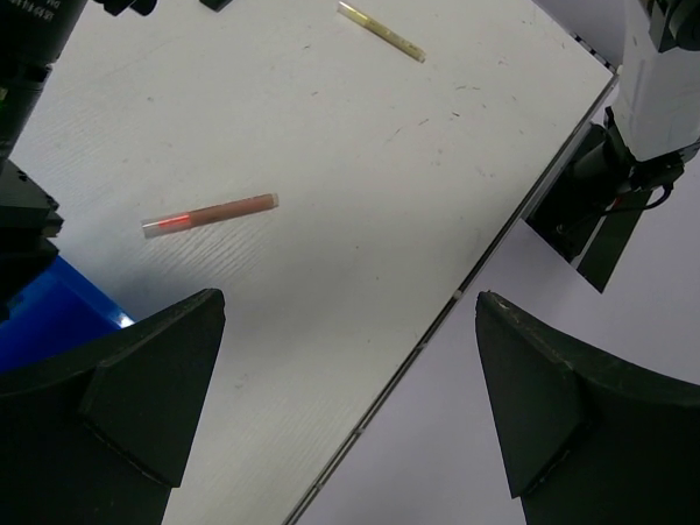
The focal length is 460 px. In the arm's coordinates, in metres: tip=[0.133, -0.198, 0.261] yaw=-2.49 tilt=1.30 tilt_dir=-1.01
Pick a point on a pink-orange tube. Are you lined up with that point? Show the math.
Pink-orange tube: pixel (211, 213)
Going straight down, the gripper lands at: (259, 385)
Offset right in the image: about -0.057 m
Offset up in the image: about 0.145 m
Image right, in the arm's axes = (cos(yaw), sin(yaw)) = (cos(-2.49), sin(-2.49)) = (-0.795, -0.606)
Image up, in the arm's axes = (-sin(yaw), cos(yaw)) = (0.606, -0.795)
Move = offset right * image right + offset up * image up = -0.057 * (-0.795, -0.606) + 0.145 * (0.606, -0.795) = (0.133, -0.081) m
Target = tip + move = (0.133, -0.198) + (0.133, -0.081) = (0.266, -0.279) m
Length of the move = sqrt(0.133^2 + (-0.081)^2) = 0.156 m
Lined up (within 0.02 m)? 0.156 >= 0.02, so no
